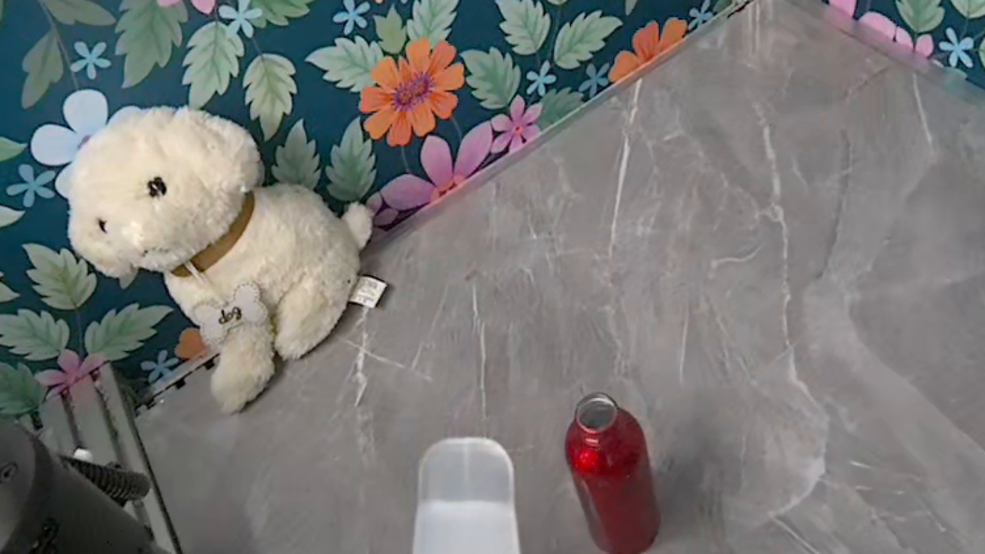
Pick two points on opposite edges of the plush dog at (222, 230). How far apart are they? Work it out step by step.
True size ≈ 22.3 cm
Edges: (115, 115), (322, 338)
Size in pixels = √((322 − 115)² + (338 − 115)²) = 304 px
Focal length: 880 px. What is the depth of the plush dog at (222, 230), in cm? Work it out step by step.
Distance = focal length × true size / size in pixels = 880 × 22.3 / 304 = 64.6 cm
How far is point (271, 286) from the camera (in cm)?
69.6
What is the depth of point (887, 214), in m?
0.67
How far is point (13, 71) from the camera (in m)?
0.62
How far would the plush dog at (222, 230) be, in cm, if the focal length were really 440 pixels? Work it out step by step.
Distance = focal length × true size / size in pixels = 440 × 22.3 / 304 = 32.3 cm
